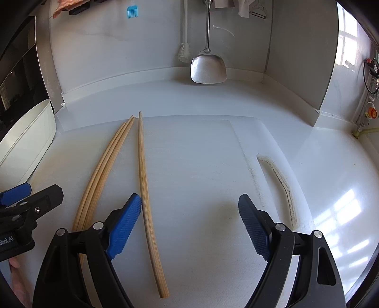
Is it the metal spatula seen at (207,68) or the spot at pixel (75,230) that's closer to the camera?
The spot at pixel (75,230)
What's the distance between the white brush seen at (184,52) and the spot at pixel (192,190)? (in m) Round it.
0.39 metres
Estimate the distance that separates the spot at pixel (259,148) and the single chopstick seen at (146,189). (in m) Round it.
0.14 metres
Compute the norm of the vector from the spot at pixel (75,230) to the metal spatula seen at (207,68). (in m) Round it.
0.40 metres
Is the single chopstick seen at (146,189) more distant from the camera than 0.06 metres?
Yes
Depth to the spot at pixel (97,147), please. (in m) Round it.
0.17 metres
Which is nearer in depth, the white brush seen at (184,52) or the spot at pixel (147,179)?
The spot at pixel (147,179)
